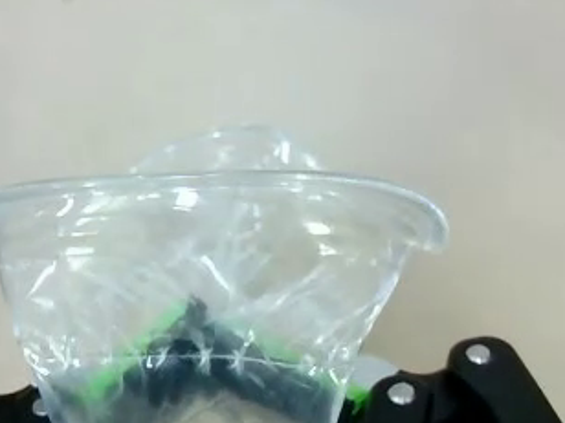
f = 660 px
Estimate the distance between the camera and pixel (233, 110).
1) 0.114 m
2) 0.210 m
2
How far off is pixel (498, 198) from whoever took this picture?
1) 0.206 m
2) 0.105 m
1
depth of pixel (30, 28)
1) 0.847 m
2) 0.425 m
3) 0.213 m
3
Distance from pixel (380, 152) to pixel (30, 28)?
1) 0.084 m
2) 0.274 m
3) 0.185 m
4) 0.125 m
4
If I'm looking through this camera, how far away is pixel (307, 11)?
1) 0.352 m
2) 0.210 m
2
From where this photo was taken, how far away is pixel (186, 8)?
1) 0.211 m
2) 0.609 m
3) 0.358 m
1
Checking: how far is pixel (202, 143) from my camera right now?
1) 0.207 m
2) 0.074 m
3) 0.124 m
1
